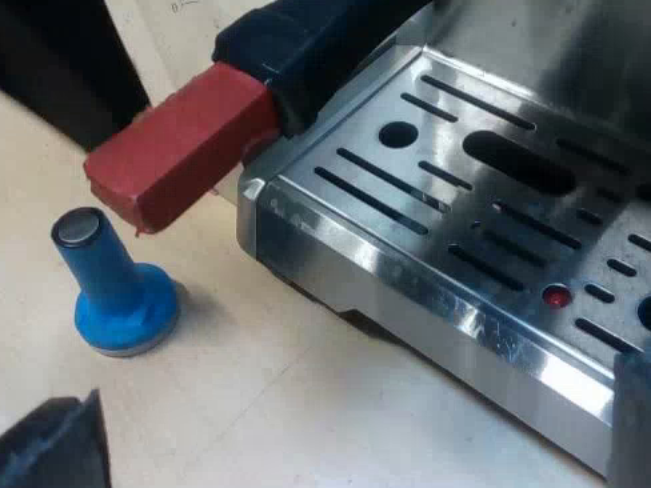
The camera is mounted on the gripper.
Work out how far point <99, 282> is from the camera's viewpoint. About 37.3 cm.
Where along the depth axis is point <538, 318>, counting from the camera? Somewhere near 31.3 cm.
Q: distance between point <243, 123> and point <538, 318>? Close to 15.9 cm.
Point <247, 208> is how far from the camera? It's roughly 38.9 cm from the lens.
